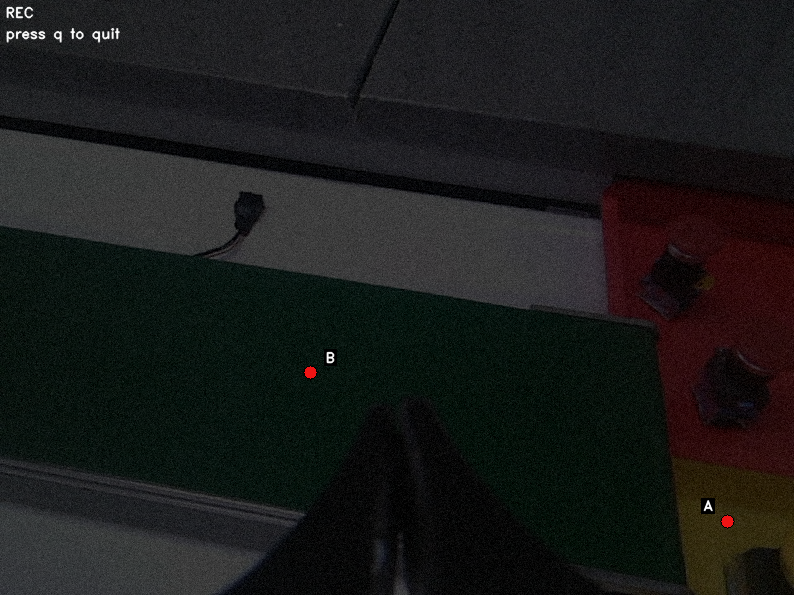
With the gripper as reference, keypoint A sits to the right.
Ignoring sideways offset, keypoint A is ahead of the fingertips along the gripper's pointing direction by 20 cm.
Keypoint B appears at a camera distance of 35 cm.
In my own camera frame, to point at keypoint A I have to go down.
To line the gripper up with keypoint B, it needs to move 5 cm left.
